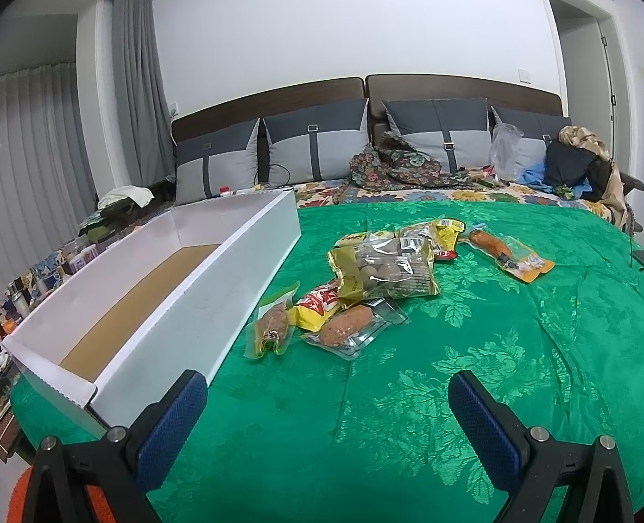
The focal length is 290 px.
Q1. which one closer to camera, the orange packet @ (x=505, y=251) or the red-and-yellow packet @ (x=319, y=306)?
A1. the red-and-yellow packet

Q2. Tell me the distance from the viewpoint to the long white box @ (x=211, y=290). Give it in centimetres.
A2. The camera is 27.8 centimetres from the long white box @ (x=211, y=290).

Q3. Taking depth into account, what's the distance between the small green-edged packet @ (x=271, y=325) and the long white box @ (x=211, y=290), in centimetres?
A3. Around 7.5 centimetres.

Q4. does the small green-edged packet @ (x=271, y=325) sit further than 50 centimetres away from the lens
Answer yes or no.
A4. No

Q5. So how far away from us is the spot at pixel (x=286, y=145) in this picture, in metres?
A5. Its depth is about 1.410 metres.

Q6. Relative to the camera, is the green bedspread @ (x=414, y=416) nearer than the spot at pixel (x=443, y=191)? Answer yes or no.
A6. Yes

